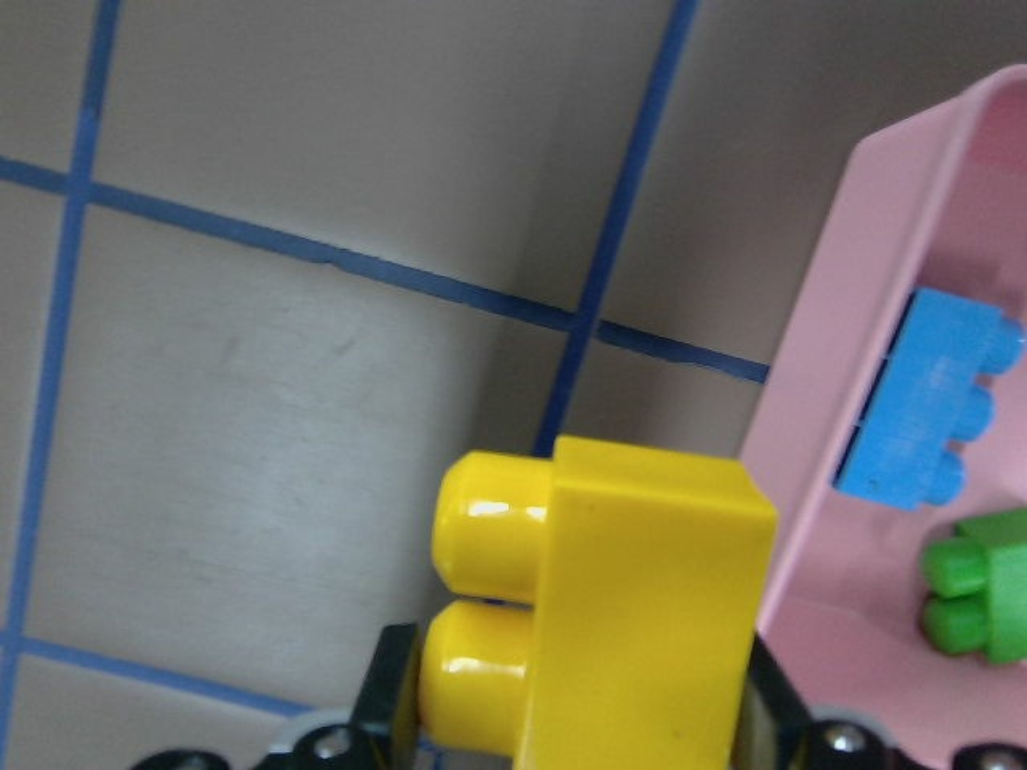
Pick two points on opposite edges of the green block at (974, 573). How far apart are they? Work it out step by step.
True span ≈ 6.2 cm
Edges: (974, 518), (974, 650)
Span in pixels = 650 − 518 = 132 px
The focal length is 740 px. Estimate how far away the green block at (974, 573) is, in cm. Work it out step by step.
Depth = focal length × true span / span in pixels = 740 × 6.2 / 132 = 34.8 cm
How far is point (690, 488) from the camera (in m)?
0.129
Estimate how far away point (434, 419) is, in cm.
36.3
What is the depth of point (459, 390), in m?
0.360
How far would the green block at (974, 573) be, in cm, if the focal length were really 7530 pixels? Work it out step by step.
Depth = focal length × true span / span in pixels = 7530 × 6.2 / 132 = 353.7 cm
